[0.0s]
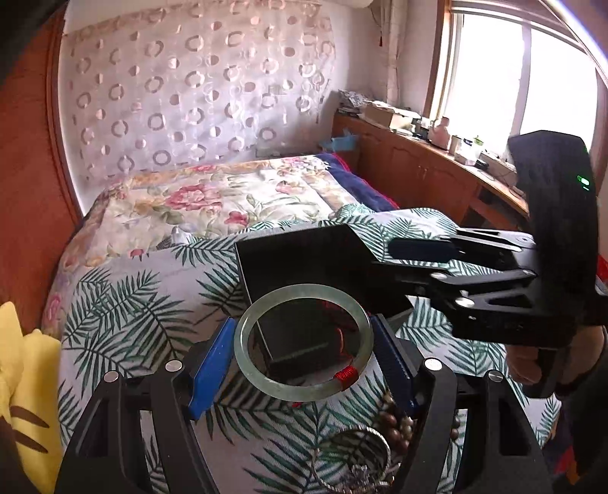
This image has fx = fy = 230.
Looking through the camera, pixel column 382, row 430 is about 0.5 feet away.
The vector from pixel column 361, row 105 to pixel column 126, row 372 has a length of 7.3 feet.
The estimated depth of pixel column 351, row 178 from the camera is 4.0 feet.
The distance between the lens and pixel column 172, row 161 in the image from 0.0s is 5.3 feet.
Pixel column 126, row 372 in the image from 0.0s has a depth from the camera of 0.5 feet.
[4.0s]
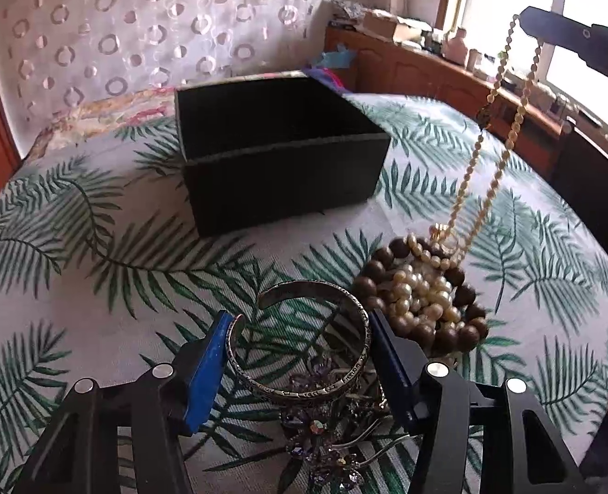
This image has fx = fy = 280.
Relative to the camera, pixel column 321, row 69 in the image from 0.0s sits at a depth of 5.1 feet.
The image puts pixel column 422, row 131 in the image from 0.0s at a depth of 4.9 feet.
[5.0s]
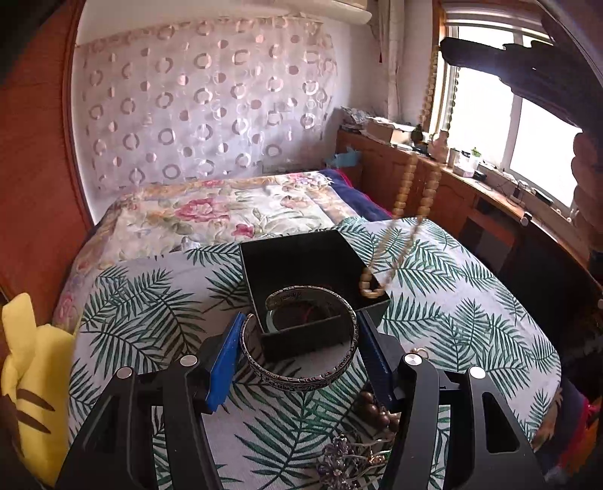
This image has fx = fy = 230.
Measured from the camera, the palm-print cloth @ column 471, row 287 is 1.0 feet away.
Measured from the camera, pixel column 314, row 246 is 1.0 feet away.
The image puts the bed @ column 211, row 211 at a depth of 3.3 feet.
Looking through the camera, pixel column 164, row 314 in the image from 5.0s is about 0.8 feet away.
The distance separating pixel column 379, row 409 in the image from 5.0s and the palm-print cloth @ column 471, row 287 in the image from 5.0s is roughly 0.9 feet.
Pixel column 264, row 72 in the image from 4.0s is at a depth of 6.1 feet.
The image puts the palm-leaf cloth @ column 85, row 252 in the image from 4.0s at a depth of 0.5 feet.
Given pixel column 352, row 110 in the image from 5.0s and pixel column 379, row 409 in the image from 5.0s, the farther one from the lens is pixel column 352, row 110 in the image from 5.0s.
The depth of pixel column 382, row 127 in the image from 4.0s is 0.6 feet.
